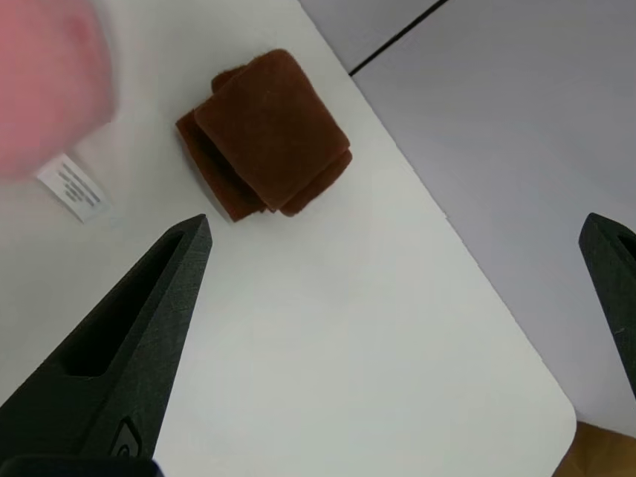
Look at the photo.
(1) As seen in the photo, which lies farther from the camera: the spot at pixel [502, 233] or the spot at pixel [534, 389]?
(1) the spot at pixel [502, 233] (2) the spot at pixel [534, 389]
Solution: 2
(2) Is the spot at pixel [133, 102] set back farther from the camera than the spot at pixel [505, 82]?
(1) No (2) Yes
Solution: 2
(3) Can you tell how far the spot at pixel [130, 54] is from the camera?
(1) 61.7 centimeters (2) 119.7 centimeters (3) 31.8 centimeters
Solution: 3
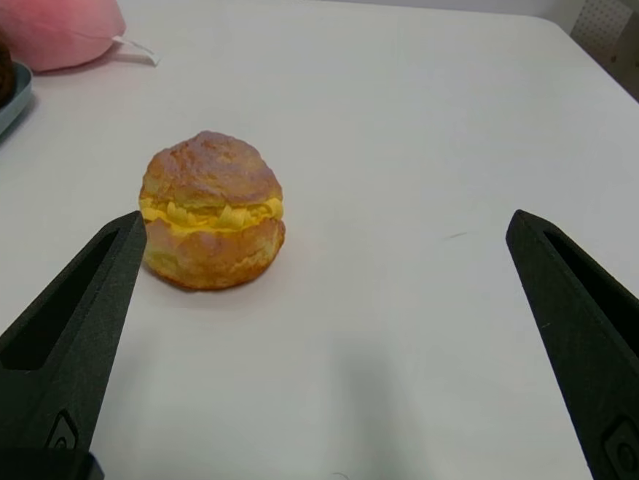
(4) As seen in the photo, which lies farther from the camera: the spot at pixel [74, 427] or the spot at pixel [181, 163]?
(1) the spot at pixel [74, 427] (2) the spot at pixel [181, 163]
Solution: 2
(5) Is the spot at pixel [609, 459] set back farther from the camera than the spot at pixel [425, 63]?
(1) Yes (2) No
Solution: 2
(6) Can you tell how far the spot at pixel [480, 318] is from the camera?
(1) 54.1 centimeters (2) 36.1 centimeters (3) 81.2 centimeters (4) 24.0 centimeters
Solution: 4
